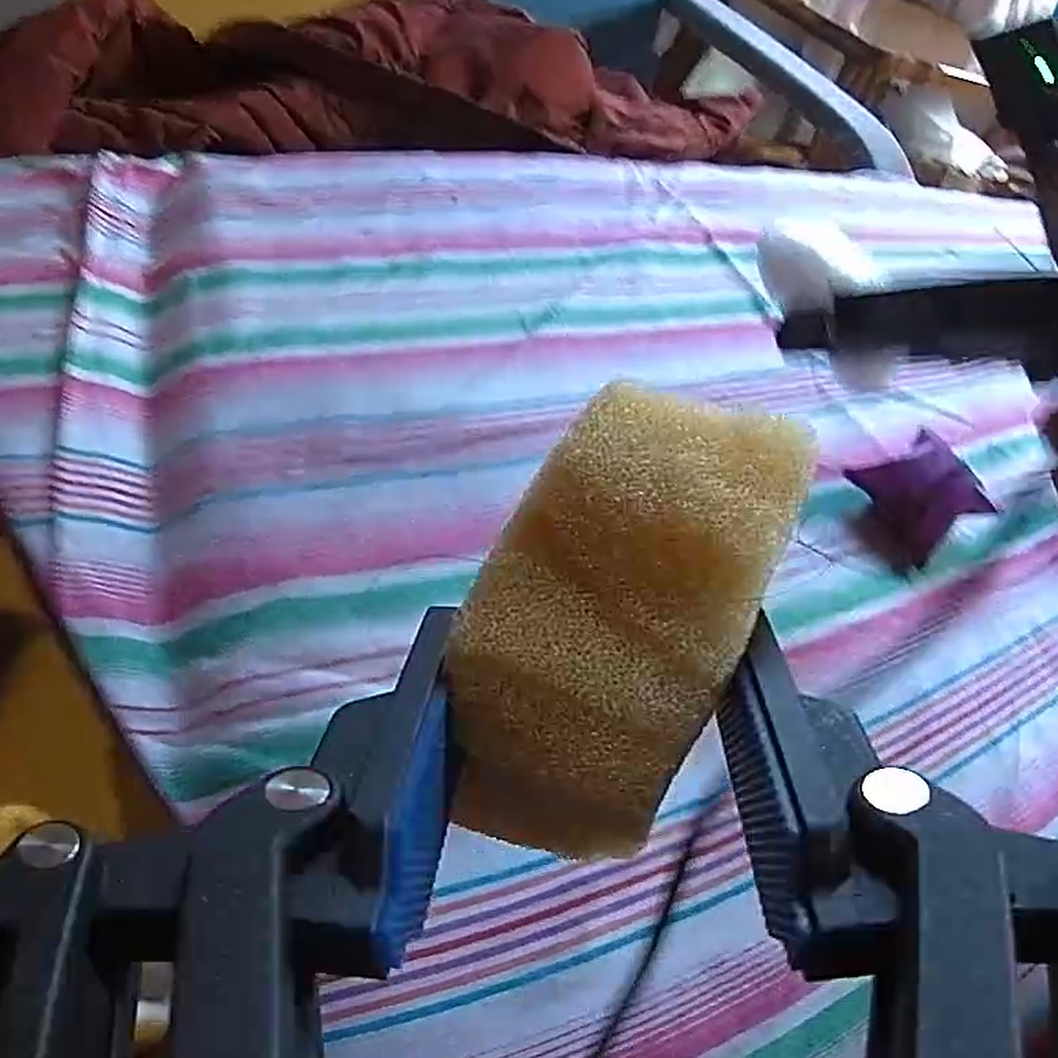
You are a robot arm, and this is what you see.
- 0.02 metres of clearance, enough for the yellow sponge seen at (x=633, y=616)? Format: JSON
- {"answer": false}
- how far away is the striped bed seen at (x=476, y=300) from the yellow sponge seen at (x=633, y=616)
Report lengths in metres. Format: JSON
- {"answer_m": 0.310}
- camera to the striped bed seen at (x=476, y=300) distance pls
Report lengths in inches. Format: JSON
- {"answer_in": 15.8}
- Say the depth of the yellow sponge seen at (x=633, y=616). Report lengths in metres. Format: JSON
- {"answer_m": 0.107}
